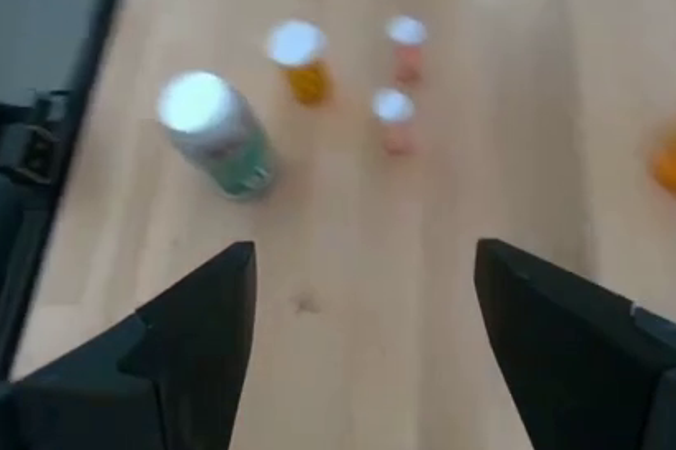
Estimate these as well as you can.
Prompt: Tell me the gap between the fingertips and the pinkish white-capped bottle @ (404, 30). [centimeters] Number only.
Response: 35.0

